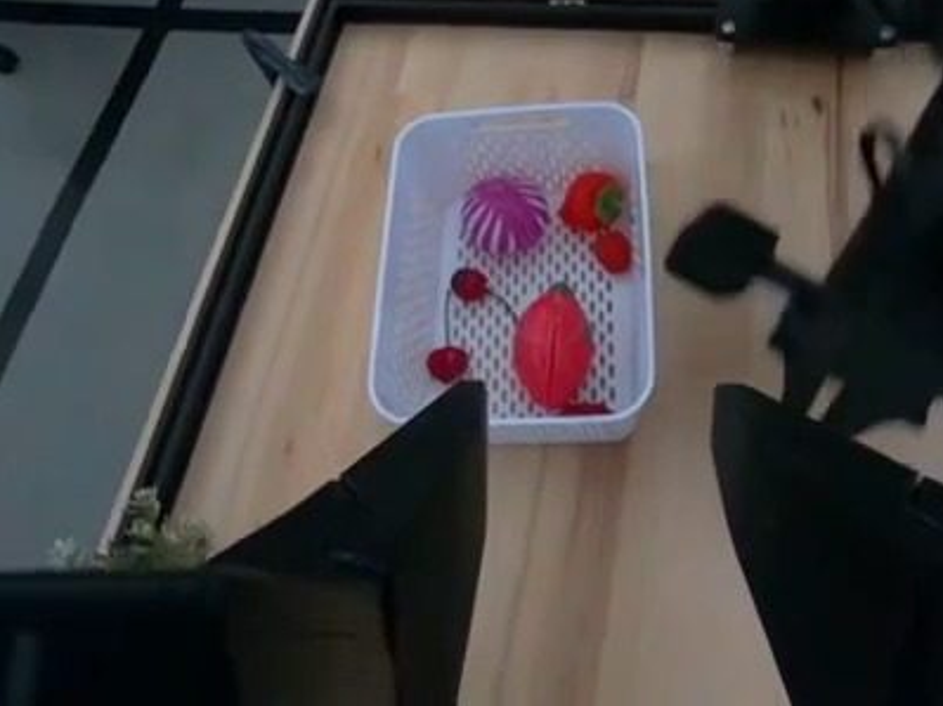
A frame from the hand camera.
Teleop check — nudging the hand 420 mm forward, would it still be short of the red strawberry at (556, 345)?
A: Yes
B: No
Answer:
B
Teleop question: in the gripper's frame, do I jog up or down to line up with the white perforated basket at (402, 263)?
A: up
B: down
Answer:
B
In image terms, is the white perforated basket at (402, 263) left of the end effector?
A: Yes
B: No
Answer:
A
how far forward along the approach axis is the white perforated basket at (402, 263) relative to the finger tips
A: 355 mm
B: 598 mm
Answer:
A
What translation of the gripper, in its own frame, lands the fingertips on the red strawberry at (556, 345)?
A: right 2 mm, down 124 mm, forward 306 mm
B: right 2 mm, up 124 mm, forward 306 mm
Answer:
A
